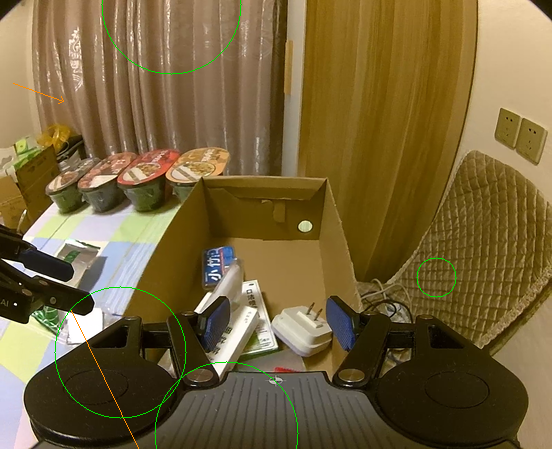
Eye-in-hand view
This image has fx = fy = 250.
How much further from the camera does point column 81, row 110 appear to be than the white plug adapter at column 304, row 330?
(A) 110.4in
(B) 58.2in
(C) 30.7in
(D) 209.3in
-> C
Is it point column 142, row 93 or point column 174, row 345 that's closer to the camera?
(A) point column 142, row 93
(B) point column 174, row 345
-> B
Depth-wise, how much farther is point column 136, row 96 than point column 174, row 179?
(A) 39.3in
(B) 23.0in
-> B
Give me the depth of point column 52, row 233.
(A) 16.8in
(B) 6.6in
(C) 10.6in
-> A
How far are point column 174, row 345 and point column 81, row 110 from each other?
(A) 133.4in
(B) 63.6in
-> B
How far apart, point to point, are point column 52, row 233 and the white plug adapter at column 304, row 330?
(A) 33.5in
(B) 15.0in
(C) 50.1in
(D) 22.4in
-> D
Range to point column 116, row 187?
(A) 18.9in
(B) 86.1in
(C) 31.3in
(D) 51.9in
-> A
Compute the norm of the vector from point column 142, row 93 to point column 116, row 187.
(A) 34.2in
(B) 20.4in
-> A
